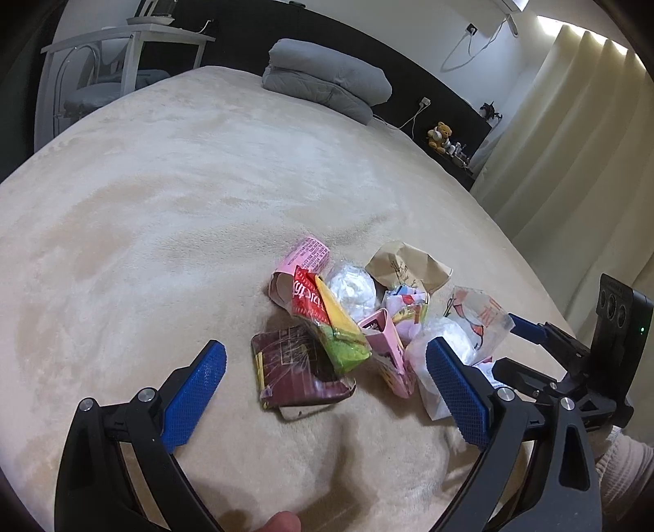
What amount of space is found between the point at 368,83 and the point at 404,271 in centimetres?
128.3

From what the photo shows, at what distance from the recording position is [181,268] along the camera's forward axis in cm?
16.6

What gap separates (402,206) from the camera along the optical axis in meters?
0.45

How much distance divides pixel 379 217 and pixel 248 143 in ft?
0.84

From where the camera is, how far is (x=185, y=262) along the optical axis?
0.17 m

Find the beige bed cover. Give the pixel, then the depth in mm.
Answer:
[163, 229], 182 mm

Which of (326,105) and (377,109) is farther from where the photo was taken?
(377,109)

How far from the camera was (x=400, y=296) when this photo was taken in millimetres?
213

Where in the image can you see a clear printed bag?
[474,323]

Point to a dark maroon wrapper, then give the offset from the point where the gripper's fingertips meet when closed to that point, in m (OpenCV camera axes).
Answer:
(298, 368), offset (-0.018, 0.023, 0.014)

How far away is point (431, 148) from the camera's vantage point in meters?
1.73

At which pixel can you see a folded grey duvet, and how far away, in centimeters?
[328,76], 98.1 centimeters

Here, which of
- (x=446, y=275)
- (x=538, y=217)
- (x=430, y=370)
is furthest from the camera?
(x=538, y=217)

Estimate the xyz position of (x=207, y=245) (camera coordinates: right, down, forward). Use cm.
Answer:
(-10.0, -2.3, 19.3)

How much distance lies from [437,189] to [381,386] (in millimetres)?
737

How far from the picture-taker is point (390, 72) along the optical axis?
1.33 meters

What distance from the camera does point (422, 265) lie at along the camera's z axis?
0.26 metres

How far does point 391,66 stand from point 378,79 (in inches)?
19.63

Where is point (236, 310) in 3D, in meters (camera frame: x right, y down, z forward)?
(-0.064, 0.026, 0.167)

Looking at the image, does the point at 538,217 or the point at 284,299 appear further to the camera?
the point at 538,217

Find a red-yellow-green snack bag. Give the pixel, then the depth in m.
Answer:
(331, 323), 0.136 m

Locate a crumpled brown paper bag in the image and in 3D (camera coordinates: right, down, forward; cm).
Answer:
[408, 266], at (8.3, -0.7, 25.1)

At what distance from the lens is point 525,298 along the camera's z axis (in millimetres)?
488
